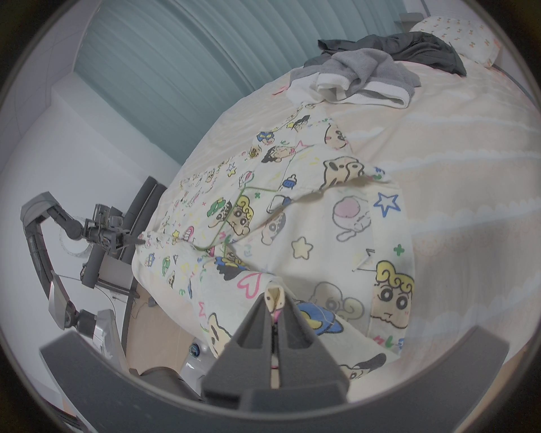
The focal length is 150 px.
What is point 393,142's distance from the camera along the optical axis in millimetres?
133

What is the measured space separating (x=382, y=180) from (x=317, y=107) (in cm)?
20.0

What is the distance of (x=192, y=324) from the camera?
0.17m

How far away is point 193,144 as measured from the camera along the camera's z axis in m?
1.79

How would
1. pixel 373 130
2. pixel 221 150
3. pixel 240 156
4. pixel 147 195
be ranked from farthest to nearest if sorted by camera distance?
pixel 147 195, pixel 221 150, pixel 240 156, pixel 373 130

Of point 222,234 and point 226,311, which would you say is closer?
point 226,311

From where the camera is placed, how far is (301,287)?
0.380 ft

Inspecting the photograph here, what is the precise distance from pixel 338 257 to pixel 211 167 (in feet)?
1.29

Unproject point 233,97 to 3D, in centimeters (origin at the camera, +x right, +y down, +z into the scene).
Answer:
(-38.0, -123.3, 123.3)

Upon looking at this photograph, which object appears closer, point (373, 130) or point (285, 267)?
point (285, 267)

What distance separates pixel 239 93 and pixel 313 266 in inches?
67.21

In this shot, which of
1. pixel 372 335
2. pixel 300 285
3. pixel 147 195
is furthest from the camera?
pixel 147 195

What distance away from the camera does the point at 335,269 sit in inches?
4.13

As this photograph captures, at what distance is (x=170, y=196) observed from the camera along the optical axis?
57.4 centimetres

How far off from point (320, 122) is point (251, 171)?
140 millimetres

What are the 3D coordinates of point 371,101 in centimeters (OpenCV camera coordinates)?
(17.7, -20.0, 18.1)

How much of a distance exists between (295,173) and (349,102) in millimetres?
217

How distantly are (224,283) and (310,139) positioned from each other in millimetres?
188

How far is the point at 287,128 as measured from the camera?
26.7cm

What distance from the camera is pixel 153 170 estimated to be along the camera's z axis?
5.685ft

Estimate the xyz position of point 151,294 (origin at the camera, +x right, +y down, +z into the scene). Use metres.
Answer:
(-0.304, 0.198, 0.282)

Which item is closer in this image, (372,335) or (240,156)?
(372,335)

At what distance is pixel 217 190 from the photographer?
29.7cm
